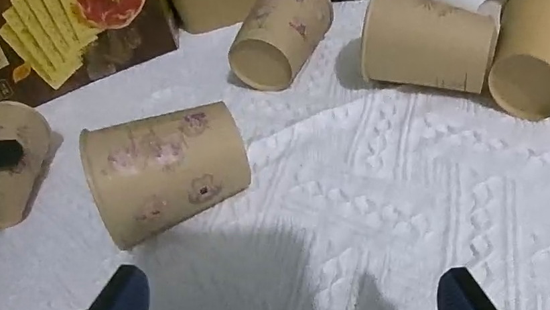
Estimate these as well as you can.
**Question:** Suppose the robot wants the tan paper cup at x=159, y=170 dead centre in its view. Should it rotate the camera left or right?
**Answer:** left

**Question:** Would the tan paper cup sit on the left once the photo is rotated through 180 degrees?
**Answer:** no

